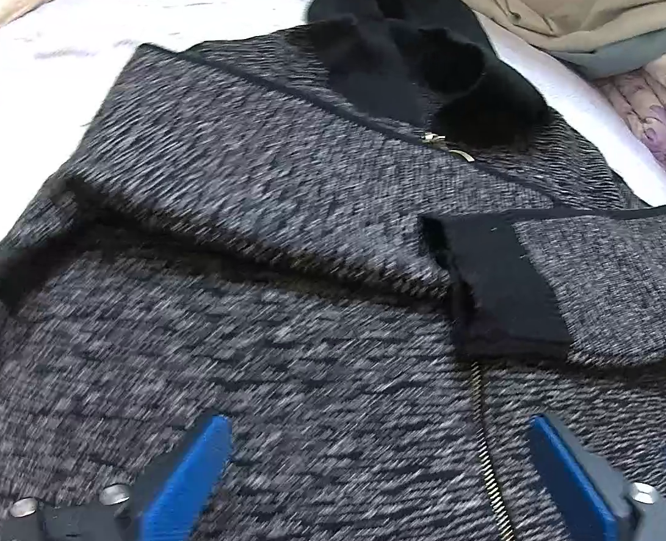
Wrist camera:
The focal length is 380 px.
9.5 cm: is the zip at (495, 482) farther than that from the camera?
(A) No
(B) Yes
B
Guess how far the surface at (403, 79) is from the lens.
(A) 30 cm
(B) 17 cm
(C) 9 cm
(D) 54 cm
A
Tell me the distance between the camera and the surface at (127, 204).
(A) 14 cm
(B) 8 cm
A
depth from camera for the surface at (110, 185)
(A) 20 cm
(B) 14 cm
B
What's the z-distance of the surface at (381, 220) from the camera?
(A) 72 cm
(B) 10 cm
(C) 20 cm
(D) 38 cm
C
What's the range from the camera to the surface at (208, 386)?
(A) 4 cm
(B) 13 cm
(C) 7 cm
B
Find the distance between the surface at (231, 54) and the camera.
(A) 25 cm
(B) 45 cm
A
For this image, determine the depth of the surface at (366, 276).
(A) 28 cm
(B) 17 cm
B
